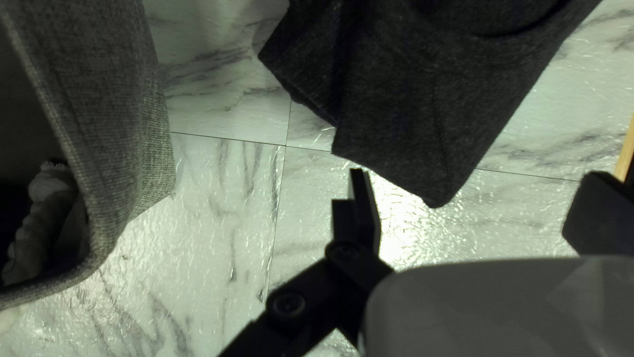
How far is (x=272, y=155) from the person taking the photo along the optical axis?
27.2 centimetres

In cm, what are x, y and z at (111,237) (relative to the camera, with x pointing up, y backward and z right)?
(-2.1, -14.8, -8.6)

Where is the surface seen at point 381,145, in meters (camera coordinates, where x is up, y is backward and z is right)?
(0.024, -0.207, 0.037)

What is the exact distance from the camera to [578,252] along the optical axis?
14.0 centimetres

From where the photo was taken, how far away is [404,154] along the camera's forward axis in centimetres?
21.4

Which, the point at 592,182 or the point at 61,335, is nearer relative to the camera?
the point at 592,182

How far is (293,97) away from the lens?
250 millimetres

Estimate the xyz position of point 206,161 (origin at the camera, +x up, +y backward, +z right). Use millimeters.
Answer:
(19, -264, -83)

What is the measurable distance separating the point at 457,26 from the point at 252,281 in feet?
0.769

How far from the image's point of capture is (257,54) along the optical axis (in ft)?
0.827

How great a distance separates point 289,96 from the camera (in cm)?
26.3

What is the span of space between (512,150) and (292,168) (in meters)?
0.193

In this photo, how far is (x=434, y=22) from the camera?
19.2 centimetres

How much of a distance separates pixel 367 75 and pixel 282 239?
0.506 ft

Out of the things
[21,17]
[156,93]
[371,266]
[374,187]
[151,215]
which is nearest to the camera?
[371,266]

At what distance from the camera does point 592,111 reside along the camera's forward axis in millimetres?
313

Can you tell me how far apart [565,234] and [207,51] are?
0.234 metres

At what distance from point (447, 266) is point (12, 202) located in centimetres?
27.8

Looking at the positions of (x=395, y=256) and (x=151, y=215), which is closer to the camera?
(x=151, y=215)

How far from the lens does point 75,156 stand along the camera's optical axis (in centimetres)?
13.6

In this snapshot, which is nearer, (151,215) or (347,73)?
(347,73)

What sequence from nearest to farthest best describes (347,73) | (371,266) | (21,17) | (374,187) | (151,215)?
(371,266)
(21,17)
(347,73)
(151,215)
(374,187)

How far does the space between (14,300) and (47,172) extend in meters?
0.112
